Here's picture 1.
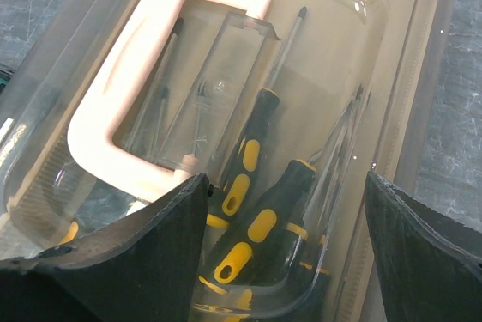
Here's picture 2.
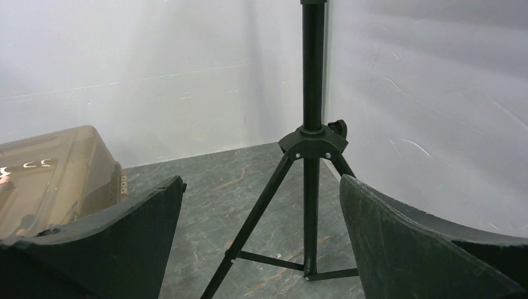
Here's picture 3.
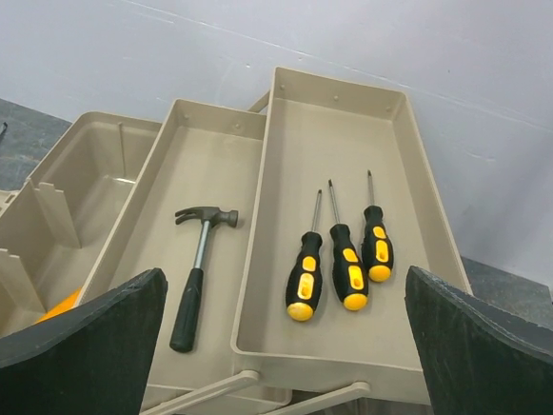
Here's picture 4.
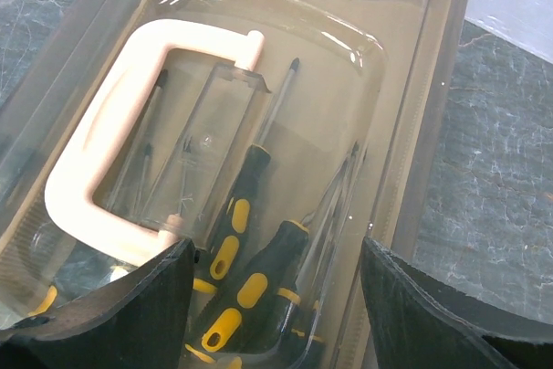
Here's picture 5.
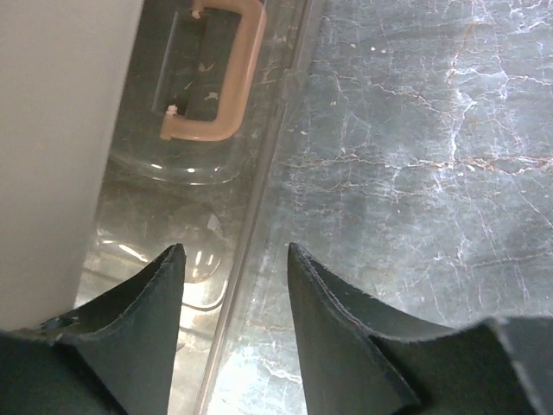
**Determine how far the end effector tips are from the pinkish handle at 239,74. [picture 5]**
17.2 centimetres

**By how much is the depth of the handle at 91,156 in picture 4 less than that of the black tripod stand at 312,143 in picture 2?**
10.7 centimetres

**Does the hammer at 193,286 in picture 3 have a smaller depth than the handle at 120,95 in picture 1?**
No

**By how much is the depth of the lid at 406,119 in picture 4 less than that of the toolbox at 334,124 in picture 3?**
31.8 centimetres

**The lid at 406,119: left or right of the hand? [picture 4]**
Right

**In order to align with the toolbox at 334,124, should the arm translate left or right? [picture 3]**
Right

